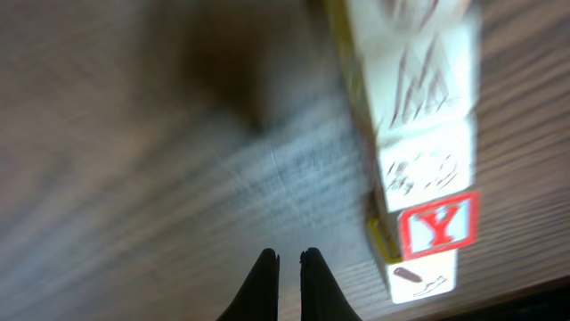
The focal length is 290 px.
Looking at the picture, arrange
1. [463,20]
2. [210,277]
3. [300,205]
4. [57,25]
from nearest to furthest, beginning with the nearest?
[463,20]
[57,25]
[300,205]
[210,277]

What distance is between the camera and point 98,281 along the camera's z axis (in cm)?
15.6

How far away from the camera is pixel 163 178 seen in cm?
12.6

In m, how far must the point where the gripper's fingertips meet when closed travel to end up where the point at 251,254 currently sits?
0.06

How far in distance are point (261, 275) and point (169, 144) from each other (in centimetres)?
7.0

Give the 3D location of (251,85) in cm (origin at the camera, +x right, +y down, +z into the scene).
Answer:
(-1.3, -2.8, 10.8)

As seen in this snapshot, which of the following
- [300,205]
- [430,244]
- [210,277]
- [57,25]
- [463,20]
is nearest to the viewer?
[463,20]

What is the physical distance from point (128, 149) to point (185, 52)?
4.7cm

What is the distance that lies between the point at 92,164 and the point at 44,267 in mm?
74

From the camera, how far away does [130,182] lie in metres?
0.12

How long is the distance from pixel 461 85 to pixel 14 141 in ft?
0.52

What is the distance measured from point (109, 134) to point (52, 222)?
59 millimetres

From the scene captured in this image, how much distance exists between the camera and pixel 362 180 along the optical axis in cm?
13.4

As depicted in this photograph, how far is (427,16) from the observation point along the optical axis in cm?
7.1

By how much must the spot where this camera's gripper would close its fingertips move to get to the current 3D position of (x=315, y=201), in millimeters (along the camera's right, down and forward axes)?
(15, -15, 44)

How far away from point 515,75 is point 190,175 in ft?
0.46

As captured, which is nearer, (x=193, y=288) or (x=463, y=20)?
(x=463, y=20)

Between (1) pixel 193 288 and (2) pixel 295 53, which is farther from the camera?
(1) pixel 193 288

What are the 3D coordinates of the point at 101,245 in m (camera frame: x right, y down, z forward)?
(-0.092, 0.042, 0.143)

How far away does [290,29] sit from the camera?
9.9cm

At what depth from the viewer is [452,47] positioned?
0.08 m

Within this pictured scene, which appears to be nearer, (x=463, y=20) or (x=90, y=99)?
(x=463, y=20)

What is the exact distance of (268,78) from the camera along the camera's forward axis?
107 mm

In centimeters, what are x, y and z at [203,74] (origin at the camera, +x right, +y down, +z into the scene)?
(-3.0, -3.1, 10.4)

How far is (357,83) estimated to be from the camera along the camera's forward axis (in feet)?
0.29

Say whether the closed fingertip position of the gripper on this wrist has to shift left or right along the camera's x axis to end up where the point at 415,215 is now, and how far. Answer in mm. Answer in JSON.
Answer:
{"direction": "right", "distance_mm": 49}

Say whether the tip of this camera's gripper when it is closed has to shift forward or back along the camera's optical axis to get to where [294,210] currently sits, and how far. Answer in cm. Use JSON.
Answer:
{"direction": "forward", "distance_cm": 4.6}
